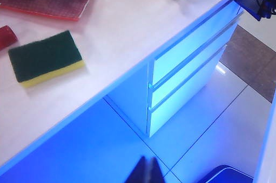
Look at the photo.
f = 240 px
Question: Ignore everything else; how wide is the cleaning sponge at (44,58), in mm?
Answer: Close to 70 mm.

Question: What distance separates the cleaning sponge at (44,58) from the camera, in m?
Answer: It's 0.410 m away.

